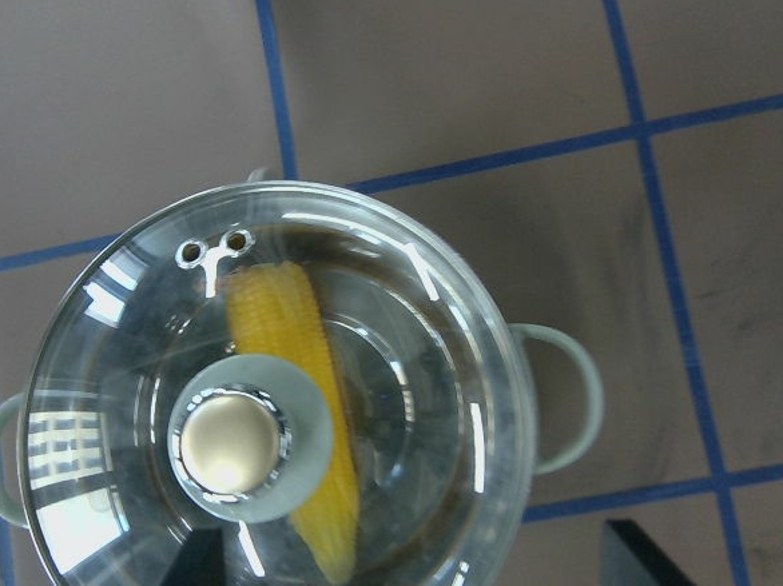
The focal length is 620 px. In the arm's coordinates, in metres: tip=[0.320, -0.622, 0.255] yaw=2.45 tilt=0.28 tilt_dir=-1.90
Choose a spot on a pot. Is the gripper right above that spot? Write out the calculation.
Pot: pixel (279, 369)
Going straight down, the gripper lands at: (419, 469)
Gap right in the picture ≈ -0.054 m
Gap up in the picture ≈ 0.050 m
Picture right, in the arm's axes = (cos(yaw), sin(yaw)) = (cos(2.45), sin(2.45)) = (-0.770, 0.638)
Picture up, in the arm's axes = (-sin(yaw), cos(yaw)) = (-0.638, -0.770)
Move = gap right × picture right + gap up × picture up = -0.054 × (-0.770, 0.638) + 0.050 × (-0.638, -0.770) = (0.010, -0.073) m
Target = tip + move = (0.320, -0.622) + (0.010, -0.073) = (0.330, -0.695) m
Length of the move = √(0.010² + (-0.073)²) = 0.074 m
Lined up (within 0.02 m)? 0.074 ≥ 0.02, so no
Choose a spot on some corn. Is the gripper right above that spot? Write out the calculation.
Corn: pixel (273, 311)
Going straight down, the gripper lands at: (419, 469)
Gap right in the picture ≈ -0.074 m
Gap up in the picture ≈ 0.085 m
Picture right, in the arm's axes = (cos(yaw), sin(yaw)) = (cos(2.45), sin(2.45)) = (-0.770, 0.638)
Picture up, in the arm's axes = (-sin(yaw), cos(yaw)) = (-0.638, -0.770)
Move = gap right × picture right + gap up × picture up = -0.074 × (-0.770, 0.638) + 0.085 × (-0.638, -0.770) = (0.003, -0.113) m
Target = tip + move = (0.320, -0.622) + (0.003, -0.113) = (0.323, -0.735) m
Length of the move = √(0.003² + (-0.113)²) = 0.113 m
Lined up (within 0.02 m)? 0.113 ≥ 0.02, so no
